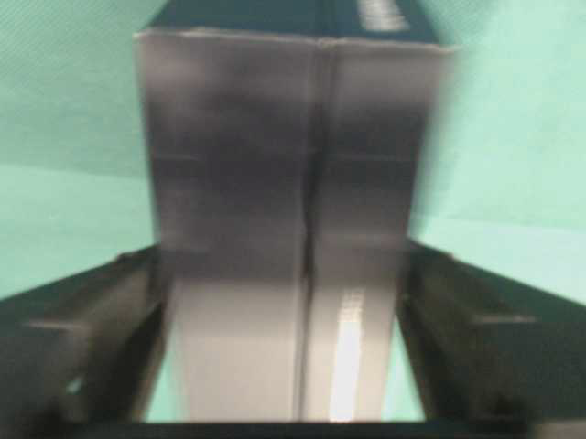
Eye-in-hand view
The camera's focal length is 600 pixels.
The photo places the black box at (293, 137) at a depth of 10.2 centimetres.
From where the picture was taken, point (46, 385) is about 8.2 centimetres away.
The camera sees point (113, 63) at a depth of 20.4 centimetres.
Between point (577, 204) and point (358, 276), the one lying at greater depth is point (577, 204).
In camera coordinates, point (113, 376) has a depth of 11.9 centimetres.
